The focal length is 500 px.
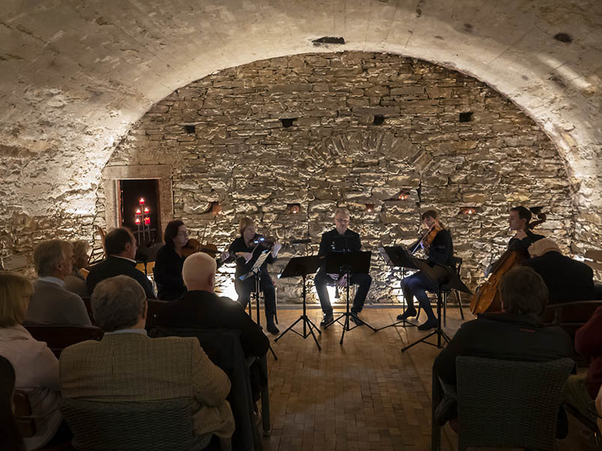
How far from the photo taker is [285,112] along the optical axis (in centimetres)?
711

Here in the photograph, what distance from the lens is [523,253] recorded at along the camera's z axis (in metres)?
5.14

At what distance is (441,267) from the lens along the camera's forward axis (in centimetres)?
474

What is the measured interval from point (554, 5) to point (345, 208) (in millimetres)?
3736

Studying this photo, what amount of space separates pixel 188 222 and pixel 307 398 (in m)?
4.01

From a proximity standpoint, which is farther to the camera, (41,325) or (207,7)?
(207,7)

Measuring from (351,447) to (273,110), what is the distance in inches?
197

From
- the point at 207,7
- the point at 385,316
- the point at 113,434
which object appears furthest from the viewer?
the point at 385,316

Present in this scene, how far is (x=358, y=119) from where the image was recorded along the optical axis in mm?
7039

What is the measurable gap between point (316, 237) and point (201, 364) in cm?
520

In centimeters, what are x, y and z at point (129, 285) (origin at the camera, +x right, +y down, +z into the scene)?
(-76, 27, 223)

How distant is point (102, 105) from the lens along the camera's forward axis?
6137mm

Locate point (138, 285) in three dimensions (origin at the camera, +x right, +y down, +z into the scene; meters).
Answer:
(-0.73, 0.27, 2.26)

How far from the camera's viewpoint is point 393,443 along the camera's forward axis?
3.27 metres

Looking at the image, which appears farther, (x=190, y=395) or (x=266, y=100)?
(x=266, y=100)

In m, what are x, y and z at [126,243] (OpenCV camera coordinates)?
(-1.42, 0.14, 4.11)

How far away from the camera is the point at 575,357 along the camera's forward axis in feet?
12.1

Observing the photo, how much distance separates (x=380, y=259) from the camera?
7141mm

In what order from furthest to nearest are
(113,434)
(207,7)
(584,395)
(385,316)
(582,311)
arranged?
(385,316), (207,7), (582,311), (584,395), (113,434)

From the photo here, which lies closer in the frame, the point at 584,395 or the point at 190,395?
the point at 190,395

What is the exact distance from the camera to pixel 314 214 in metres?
7.20

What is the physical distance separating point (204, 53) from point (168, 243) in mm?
2435

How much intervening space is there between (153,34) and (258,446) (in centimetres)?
395
